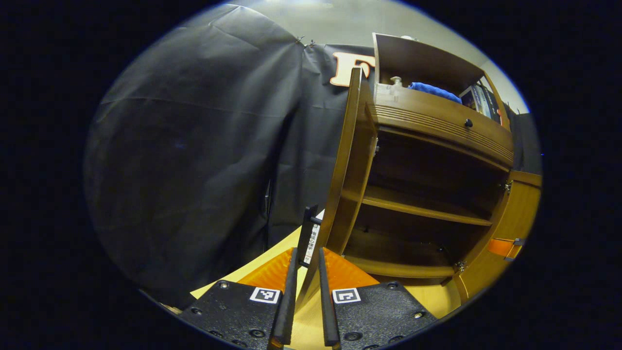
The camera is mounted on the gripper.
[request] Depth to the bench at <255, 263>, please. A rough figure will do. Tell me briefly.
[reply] Somewhere near 44 centimetres.
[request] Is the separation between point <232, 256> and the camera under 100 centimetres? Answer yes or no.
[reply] Yes.
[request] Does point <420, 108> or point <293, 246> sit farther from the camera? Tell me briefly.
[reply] Farther: point <293, 246>
